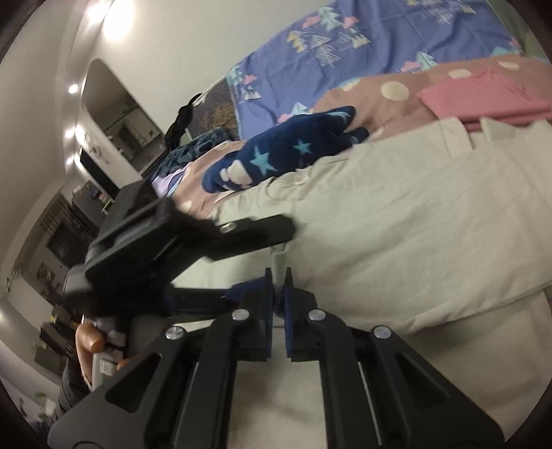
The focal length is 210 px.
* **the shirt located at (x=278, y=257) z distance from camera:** 12 cm.
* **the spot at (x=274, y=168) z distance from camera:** 38 cm.
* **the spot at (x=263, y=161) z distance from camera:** 38 cm.
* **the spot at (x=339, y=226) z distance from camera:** 19 cm.
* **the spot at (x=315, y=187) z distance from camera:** 25 cm.
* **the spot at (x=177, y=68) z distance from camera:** 113 cm.
